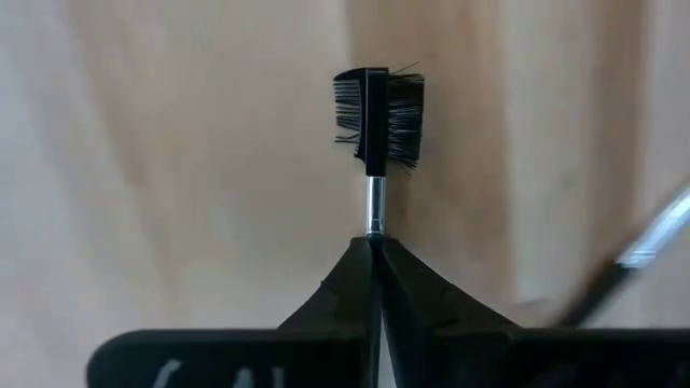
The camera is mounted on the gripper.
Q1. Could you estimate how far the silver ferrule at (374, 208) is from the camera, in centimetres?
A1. 9.9 cm

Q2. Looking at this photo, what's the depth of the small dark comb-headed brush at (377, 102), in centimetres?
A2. 9.0 cm

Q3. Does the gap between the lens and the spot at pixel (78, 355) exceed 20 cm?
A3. no

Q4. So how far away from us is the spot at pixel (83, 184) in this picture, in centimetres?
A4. 9.4 cm

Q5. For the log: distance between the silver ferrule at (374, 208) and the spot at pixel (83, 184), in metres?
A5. 0.080 m

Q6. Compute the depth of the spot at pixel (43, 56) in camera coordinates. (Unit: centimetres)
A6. 8.7 cm

